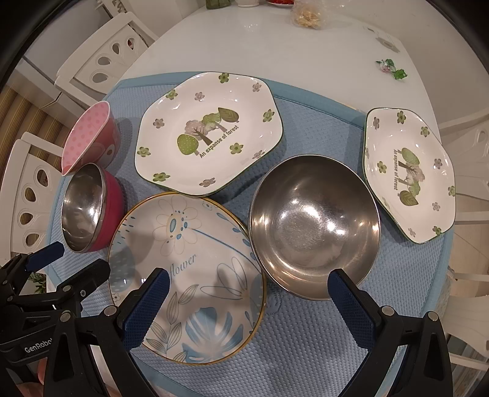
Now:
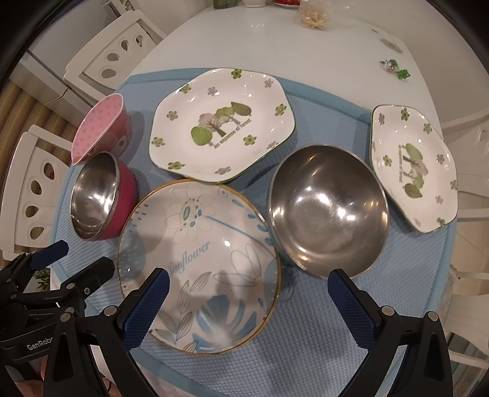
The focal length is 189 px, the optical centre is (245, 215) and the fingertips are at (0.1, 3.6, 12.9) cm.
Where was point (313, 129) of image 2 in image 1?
[303, 135]
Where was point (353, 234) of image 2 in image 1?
[342, 249]
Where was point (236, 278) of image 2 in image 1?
[223, 291]
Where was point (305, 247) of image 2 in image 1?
[290, 263]
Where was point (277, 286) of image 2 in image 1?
[263, 301]
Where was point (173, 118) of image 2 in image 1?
[160, 126]
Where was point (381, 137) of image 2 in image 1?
[376, 143]
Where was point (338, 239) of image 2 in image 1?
[325, 255]
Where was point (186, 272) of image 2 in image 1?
[174, 284]
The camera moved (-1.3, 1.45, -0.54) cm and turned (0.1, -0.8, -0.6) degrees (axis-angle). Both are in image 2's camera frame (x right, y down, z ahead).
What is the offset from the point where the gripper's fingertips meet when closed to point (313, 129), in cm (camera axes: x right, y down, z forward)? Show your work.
Same point in image 1: (303, 135)
Lens distortion: too large to triangulate
Depth by eye ≈ 23.0 cm
Right of the camera ≈ 9.4 cm
Down from the camera ≈ -11.9 cm
From the fingertips = (right, down, depth) - fingertips = (9.4, -11.9, 23.0) - (0.1, 3.6, 12.9) = (9.3, -15.5, 10.1) cm
Between the fingers? no
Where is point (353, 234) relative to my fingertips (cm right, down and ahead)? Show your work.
Same point in image 1: (342, 249)
Lens distortion: too large to triangulate
Depth by eye ≈ 18.9 cm
Right of the camera ≈ 12.3 cm
Down from the camera ≈ 2.1 cm
From the fingertips = (right, down, depth) - fingertips = (12.3, 2.1, 18.9) - (0.1, 3.6, 12.9) = (12.2, -1.5, 6.0) cm
Between the fingers? no
